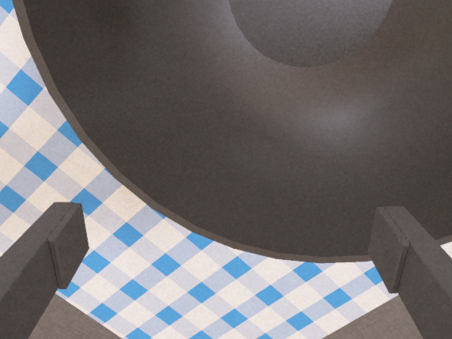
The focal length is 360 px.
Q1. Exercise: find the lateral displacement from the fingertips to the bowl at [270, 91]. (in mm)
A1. Right: 20 mm.

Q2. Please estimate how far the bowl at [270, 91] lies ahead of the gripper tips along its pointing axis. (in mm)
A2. 100 mm.

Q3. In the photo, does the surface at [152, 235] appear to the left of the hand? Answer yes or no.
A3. Yes.

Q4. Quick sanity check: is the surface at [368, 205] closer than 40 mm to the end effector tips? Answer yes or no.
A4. No.

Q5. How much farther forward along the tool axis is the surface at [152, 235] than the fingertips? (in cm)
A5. 11.2 cm.

